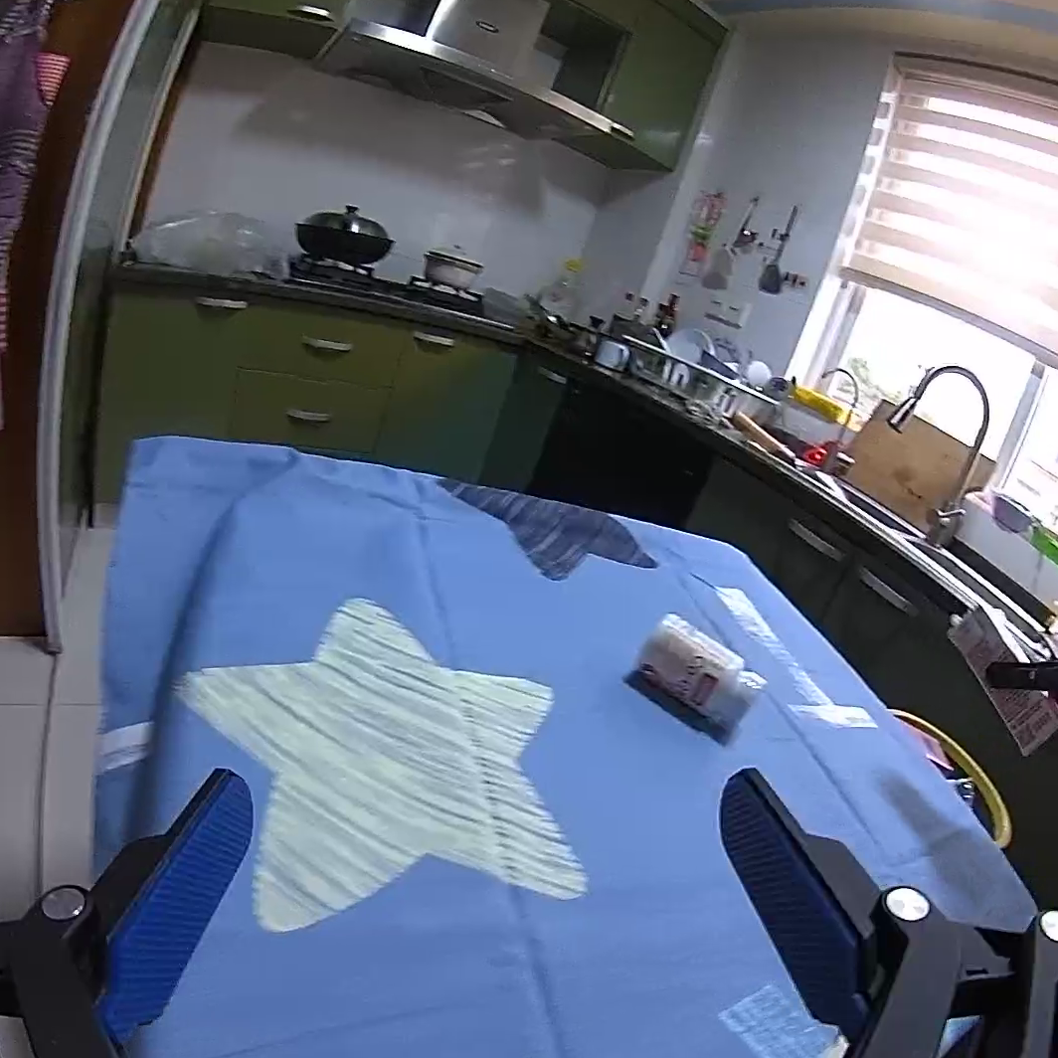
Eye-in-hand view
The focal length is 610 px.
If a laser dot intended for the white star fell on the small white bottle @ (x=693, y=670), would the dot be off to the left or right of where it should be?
Right
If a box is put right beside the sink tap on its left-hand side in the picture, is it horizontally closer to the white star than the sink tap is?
Yes
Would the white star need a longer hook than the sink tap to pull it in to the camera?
No
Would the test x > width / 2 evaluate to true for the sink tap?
Yes
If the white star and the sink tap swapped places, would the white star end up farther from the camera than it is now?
Yes
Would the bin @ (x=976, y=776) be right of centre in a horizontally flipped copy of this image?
No
